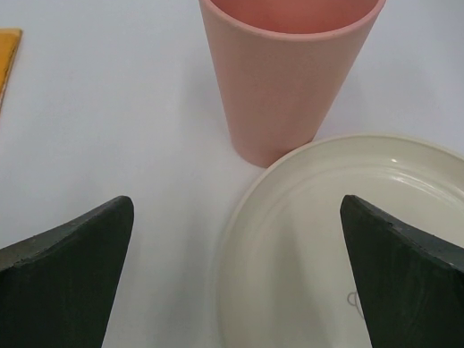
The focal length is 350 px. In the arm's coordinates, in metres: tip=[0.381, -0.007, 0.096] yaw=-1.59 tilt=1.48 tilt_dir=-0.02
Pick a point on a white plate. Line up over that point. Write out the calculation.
White plate: pixel (291, 311)
Going straight down, the gripper lands at: (238, 264)
Gap right in the picture ≈ 0.031 m
Gap up in the picture ≈ -0.027 m
Picture right, in the arm's axes = (cos(yaw), sin(yaw)) = (cos(-1.59), sin(-1.59)) = (-0.019, -1.000)
Picture up, in the arm's axes = (-sin(yaw), cos(yaw)) = (1.000, -0.019)
Move = gap right × picture right + gap up × picture up = 0.031 × (-0.019, -1.000) + (-0.027) × (1.000, -0.019) = (-0.028, -0.030) m
Target = tip + move = (0.381, -0.007) + (-0.028, -0.030) = (0.353, -0.037) m
Distance to move = √((-0.028)² + (-0.030)²) = 0.041 m
Lined up before the move (within 0.02 m)? 0.041 ≥ 0.02, so no
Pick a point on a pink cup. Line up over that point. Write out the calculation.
Pink cup: pixel (291, 7)
Going straight down, the gripper lands at: (238, 264)
Gap right in the picture ≈ 0.032 m
Gap up in the picture ≈ 0.127 m
Picture right, in the arm's axes = (cos(yaw), sin(yaw)) = (cos(-1.59), sin(-1.59)) = (-0.019, -1.000)
Picture up, in the arm's axes = (-sin(yaw), cos(yaw)) = (1.000, -0.019)
Move = gap right × picture right + gap up × picture up = 0.032 × (-0.019, -1.000) + 0.127 × (1.000, -0.019) = (0.126, -0.034) m
Target = tip + move = (0.381, -0.007) + (0.126, -0.034) = (0.507, -0.041) m
Distance to move = √(0.126² + (-0.034)²) = 0.131 m
Lined up before the move (within 0.02 m)? 0.131 ≥ 0.02, so no
